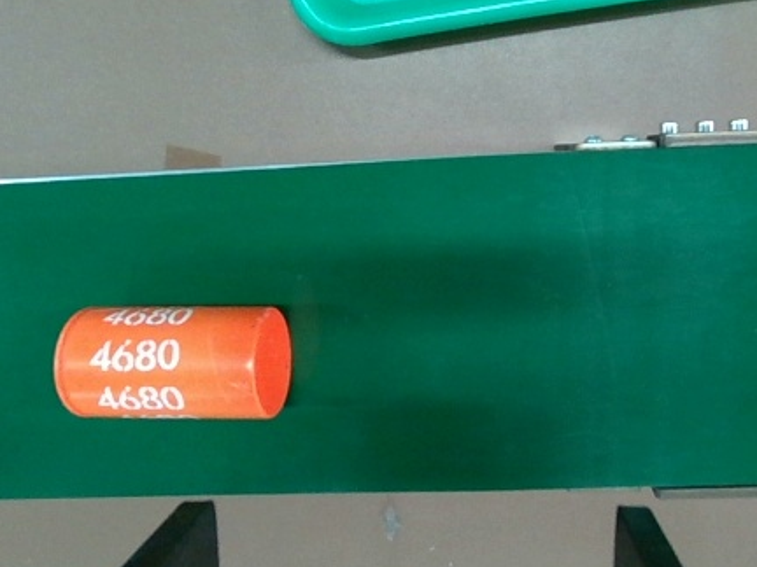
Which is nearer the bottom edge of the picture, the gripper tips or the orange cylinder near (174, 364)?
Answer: the gripper tips
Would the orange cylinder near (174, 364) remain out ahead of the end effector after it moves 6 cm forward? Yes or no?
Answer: yes
